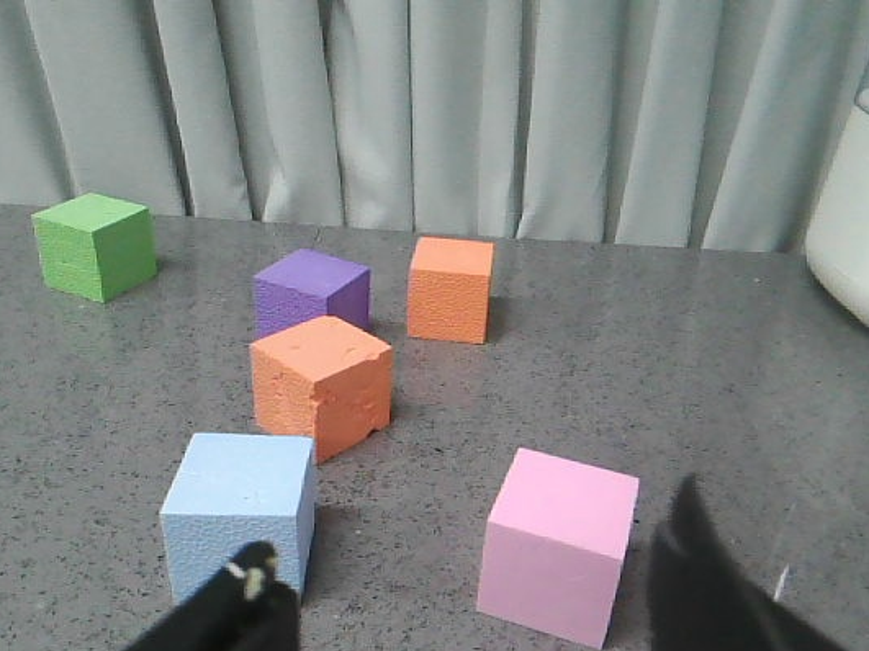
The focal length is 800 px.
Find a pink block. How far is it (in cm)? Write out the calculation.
Location: (563, 514)
Edge pixels: (534, 628), (575, 463)
Size in pixels = √((575 - 534)² + (628 - 463)²) = 170 px
Physical size ≈ 8.1 cm
Depth = focal length · physical size / size in pixels = 800 · 8.1 / 170 = 38.1 cm
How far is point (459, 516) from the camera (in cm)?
45.2
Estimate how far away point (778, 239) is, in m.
0.814
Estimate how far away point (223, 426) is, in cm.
50.8
